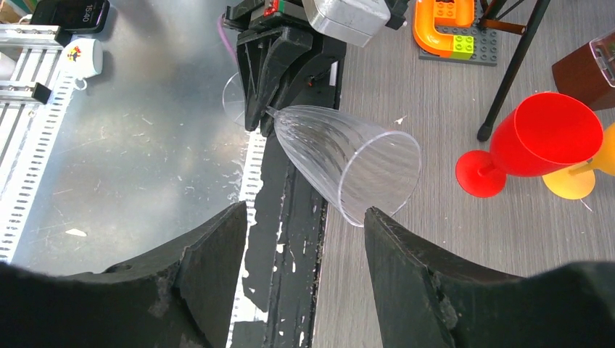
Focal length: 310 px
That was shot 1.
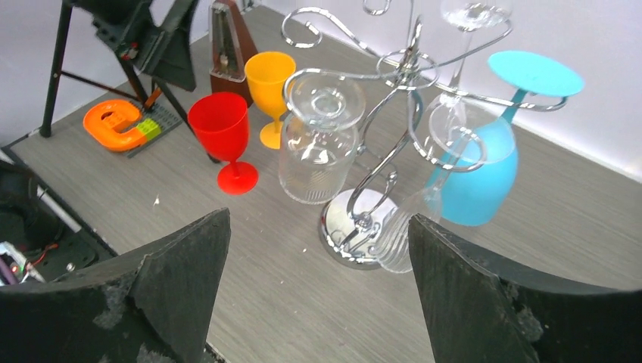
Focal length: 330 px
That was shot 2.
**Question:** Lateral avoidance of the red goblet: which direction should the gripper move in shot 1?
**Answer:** left

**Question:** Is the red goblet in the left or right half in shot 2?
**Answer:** left

